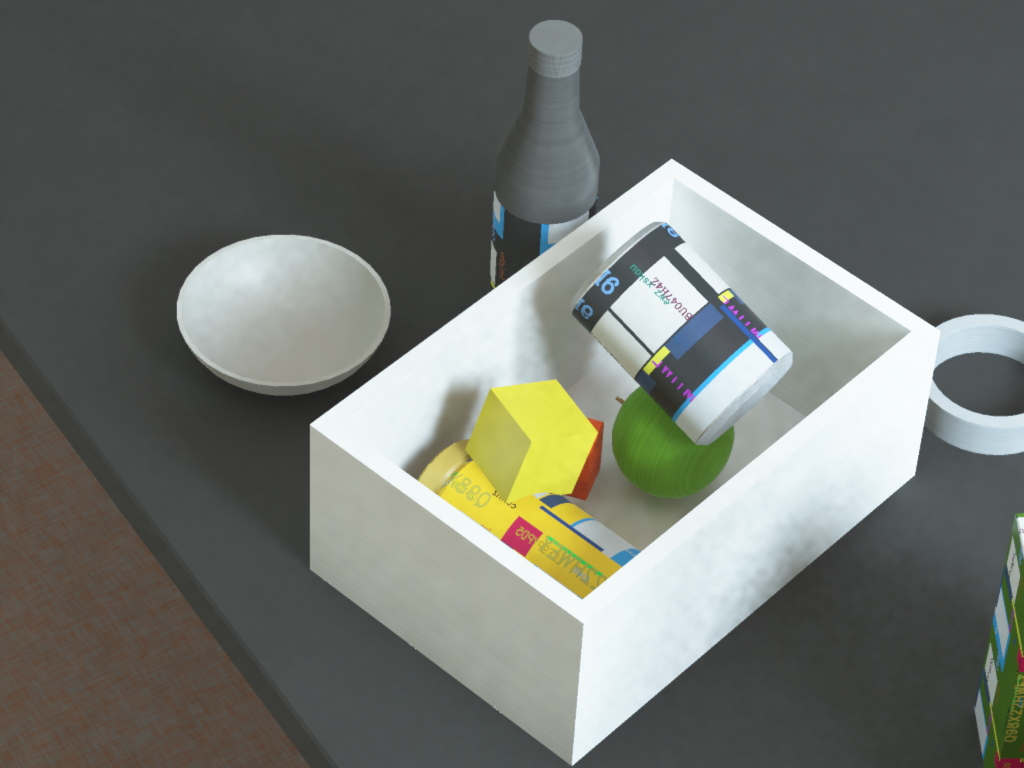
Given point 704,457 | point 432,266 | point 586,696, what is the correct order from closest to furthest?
point 586,696 < point 704,457 < point 432,266

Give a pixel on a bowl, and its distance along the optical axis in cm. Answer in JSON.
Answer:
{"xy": [283, 313], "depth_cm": 221.0}

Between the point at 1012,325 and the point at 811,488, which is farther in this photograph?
the point at 1012,325

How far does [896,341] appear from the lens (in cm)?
207.2

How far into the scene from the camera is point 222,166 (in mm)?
2303

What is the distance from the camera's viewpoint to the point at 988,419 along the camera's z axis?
2145 mm

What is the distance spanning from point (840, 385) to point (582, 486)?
16.3 centimetres

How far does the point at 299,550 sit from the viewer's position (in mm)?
2086

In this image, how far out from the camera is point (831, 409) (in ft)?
6.605

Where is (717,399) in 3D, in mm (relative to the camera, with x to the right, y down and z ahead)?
(113, 9, 2011)

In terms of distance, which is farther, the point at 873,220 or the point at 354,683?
the point at 873,220

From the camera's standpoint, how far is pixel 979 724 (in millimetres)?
2010

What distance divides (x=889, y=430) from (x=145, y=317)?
459 mm

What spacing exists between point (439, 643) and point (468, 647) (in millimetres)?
26

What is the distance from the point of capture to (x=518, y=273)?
81.76 inches

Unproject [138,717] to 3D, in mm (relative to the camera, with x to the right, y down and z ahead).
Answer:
(-310, 277, 3044)

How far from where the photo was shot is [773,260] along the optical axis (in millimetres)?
2112

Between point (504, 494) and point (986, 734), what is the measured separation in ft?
0.963
